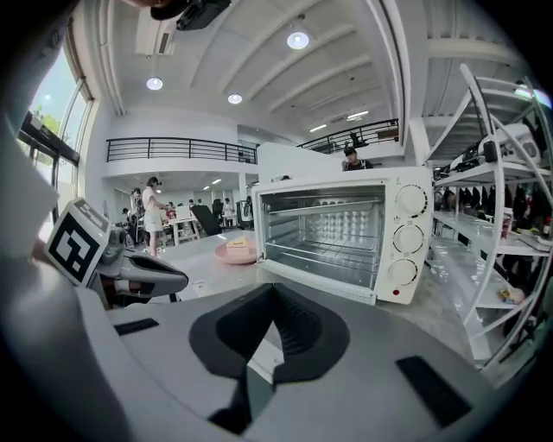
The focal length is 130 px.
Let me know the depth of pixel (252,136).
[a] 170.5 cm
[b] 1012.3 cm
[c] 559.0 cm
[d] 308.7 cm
c
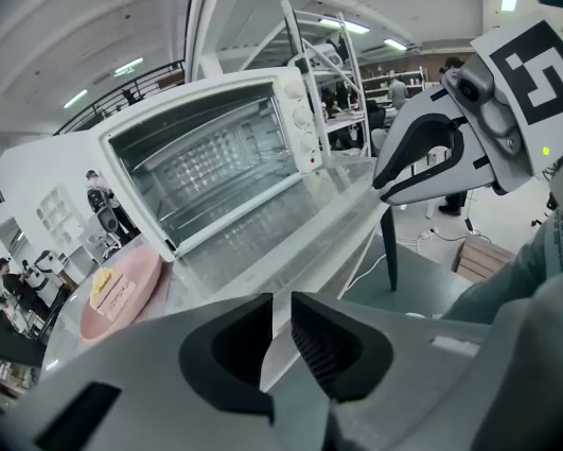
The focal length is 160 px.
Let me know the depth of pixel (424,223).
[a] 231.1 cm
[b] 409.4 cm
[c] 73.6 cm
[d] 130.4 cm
d
